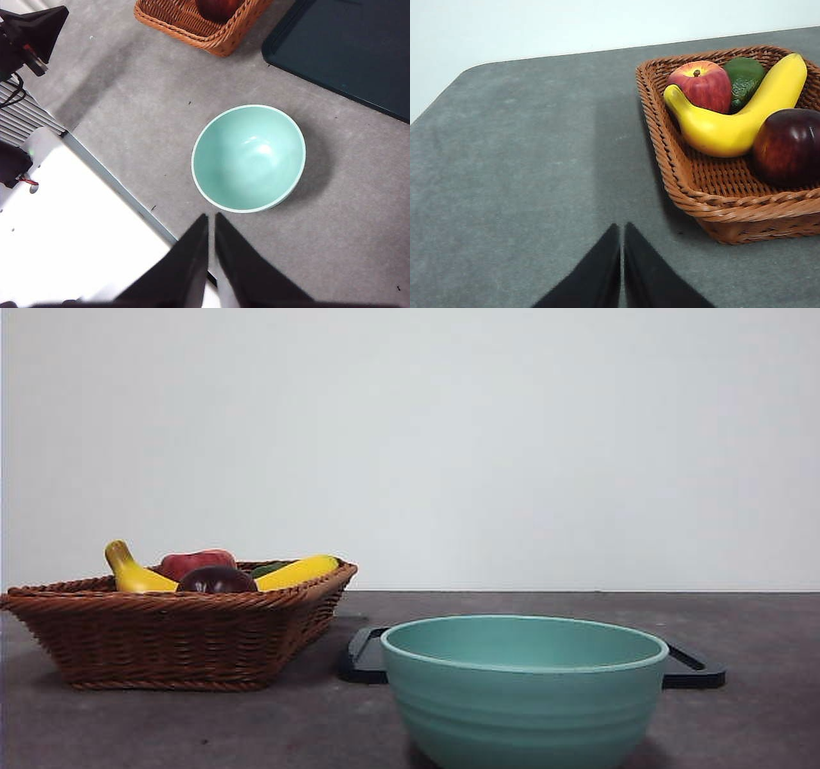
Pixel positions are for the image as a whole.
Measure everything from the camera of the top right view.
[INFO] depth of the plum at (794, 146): 0.258 meters
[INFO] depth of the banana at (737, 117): 0.308 meters
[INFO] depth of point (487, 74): 0.658 meters
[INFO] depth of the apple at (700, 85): 0.333 meters
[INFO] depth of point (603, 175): 0.345 meters
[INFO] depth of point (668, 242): 0.265 meters
